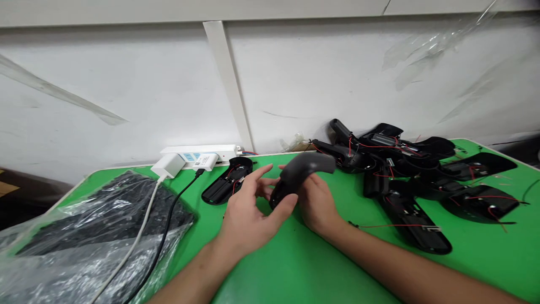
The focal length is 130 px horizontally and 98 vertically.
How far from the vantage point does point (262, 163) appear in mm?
358

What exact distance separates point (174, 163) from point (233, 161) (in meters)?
0.146

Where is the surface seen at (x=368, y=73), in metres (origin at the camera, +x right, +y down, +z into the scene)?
(0.188, -0.203, 0.261)

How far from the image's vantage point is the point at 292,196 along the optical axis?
0.179 m

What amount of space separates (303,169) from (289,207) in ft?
0.217

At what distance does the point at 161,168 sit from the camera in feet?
0.954

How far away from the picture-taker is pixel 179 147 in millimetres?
347

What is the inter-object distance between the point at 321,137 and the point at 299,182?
271 mm

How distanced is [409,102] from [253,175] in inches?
17.99

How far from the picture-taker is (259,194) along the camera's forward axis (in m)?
0.238

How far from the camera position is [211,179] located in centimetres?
32.7

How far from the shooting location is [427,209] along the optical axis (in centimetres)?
26.8

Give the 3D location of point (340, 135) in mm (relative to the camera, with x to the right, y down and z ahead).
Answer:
(165, -54, 325)

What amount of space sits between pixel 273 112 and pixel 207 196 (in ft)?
0.889

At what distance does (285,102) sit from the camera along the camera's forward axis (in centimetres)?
29.0

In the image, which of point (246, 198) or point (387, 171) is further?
point (387, 171)

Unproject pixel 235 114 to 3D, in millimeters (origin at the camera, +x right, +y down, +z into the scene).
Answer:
(-79, -105, 278)

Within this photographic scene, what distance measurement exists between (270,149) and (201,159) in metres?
0.196

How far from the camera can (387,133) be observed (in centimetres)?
38.3
